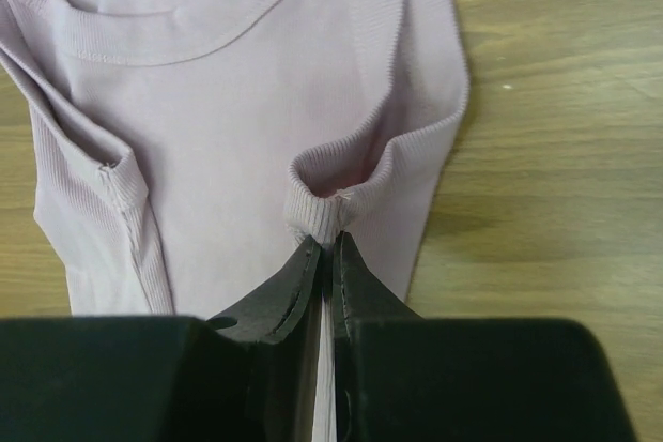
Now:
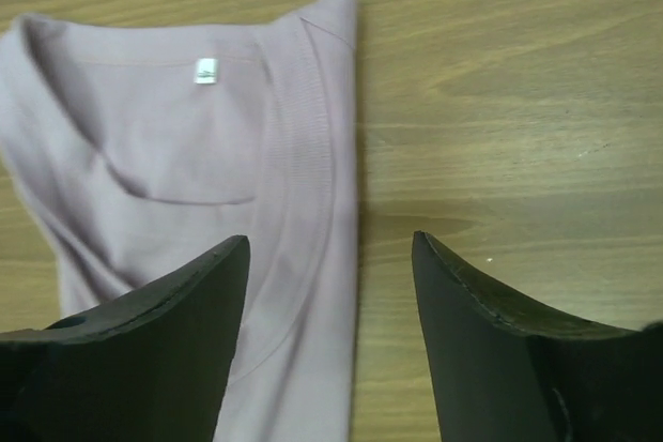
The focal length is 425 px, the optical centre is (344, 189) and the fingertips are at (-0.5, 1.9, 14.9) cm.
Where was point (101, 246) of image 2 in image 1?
[63, 83]
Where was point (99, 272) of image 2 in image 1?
[65, 110]
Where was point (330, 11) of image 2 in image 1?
out of view
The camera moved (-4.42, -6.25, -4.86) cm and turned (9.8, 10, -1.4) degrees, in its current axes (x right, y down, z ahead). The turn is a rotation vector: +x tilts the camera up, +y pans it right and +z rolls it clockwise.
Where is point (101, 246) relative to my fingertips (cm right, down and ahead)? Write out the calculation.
In image 1: (63, 83)
Lens distortion: small
With the camera's turn undone = (63, 83) rotated by (-9.8, -10, 1.4) degrees = (-45, 140)
Shift in x = -45 − 101 = -146 px
Pixels from centre = -45 − 344 = -389 px
Depth = (focal length × move right − pixels from centre × move ahead) / shift = (425 × (-4.42) − (-389) × (-4.86)) / (-146) = (-1878.5 − 1890.54) / (-146) = -3769.04 / (-146) = 25.8 cm
Right of the camera ≈ -15.0 cm
Down from the camera ≈ 3.5 cm
From the fingertips = (right, down, depth) − fingertips = (-15.0, 3.5, 25.8) − (-0.5, 1.9, 14.9) = (-14.5, 1.6, 10.9) cm
Between the fingers? no
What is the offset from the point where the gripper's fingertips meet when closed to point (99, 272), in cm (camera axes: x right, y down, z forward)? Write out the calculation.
In image 1: (65, 110)
Lens distortion: small
With the camera's turn undone = (65, 110) rotated by (-9.8, -10, 1.4) degrees = (-47, 169)
Shift in x = -47 − 99 = -146 px
Pixels from centre = -47 − 344 = -391 px
Depth = (focal length × move right − pixels from centre × move ahead) / shift = (425 × (-4.42) − (-391) × (-4.86)) / (-146) = (-1878.5 − 1900.26) / (-146) = -3778.76 / (-146) = 25.9 cm
Right of the camera ≈ -15.1 cm
Down from the camera ≈ 5.1 cm
From the fingertips = (right, down, depth) − fingertips = (-15.1, 5.1, 25.9) − (-0.5, 1.9, 14.9) = (-14.6, 3.2, 11.0) cm
Between the fingers? no
